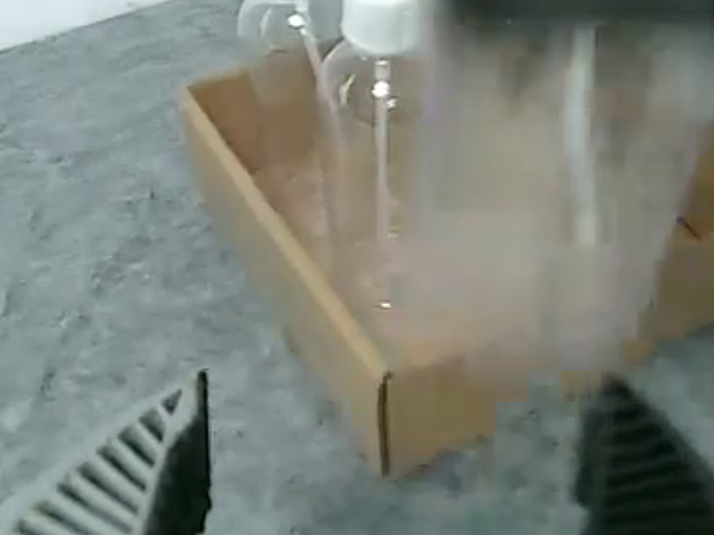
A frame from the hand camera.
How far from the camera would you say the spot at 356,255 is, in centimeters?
Around 29.4cm
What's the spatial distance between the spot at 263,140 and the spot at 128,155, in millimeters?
Around 64mm
